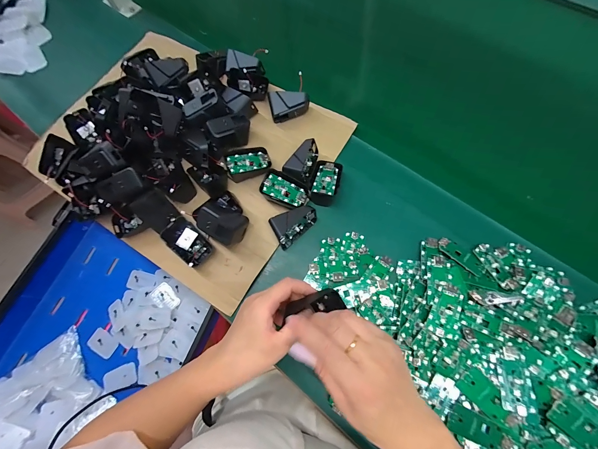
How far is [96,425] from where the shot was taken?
0.274m

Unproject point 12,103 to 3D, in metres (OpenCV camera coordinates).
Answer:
(-0.600, -0.254, 0.558)

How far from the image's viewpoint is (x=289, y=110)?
0.442 meters

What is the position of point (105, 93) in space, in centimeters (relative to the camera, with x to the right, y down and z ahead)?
(-32.5, -22.0, 44.6)

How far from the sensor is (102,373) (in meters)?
0.602

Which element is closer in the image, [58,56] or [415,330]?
[415,330]

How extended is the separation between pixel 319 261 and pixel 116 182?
1.033 feet

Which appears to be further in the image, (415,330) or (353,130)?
(353,130)

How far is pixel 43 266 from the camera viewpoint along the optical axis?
2.098ft

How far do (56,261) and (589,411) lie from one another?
3.242 feet

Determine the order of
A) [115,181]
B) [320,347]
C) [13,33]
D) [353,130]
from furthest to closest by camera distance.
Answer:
1. [13,33]
2. [353,130]
3. [115,181]
4. [320,347]

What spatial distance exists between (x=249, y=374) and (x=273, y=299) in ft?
0.232

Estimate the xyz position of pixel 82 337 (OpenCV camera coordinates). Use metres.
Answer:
(-0.506, 0.264, 0.625)

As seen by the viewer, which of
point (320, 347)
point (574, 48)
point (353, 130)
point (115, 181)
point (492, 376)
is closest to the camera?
point (320, 347)

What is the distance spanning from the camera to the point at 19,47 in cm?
60.8

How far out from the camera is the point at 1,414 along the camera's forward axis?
0.552 meters

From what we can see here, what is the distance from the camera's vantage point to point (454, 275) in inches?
13.73

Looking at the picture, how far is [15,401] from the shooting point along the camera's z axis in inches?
22.10

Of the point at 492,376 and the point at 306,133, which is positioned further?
the point at 306,133

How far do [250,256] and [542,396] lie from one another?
0.378 metres

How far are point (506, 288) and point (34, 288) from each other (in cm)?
95.4

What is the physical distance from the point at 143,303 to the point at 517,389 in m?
0.699

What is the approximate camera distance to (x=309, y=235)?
39.9 centimetres
